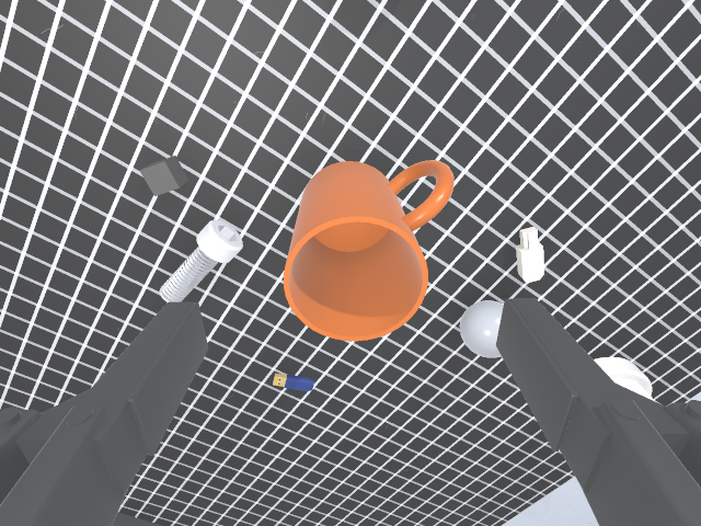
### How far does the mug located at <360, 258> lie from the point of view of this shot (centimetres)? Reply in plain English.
30.1 cm or so.

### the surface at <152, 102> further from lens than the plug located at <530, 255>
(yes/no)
No

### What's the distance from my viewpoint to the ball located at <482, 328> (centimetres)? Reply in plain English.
I'd say 30.9 cm.

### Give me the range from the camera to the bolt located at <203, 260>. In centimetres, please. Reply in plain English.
Maybe 28.8 cm.

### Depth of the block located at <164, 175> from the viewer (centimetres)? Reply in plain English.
That's 26.3 cm.

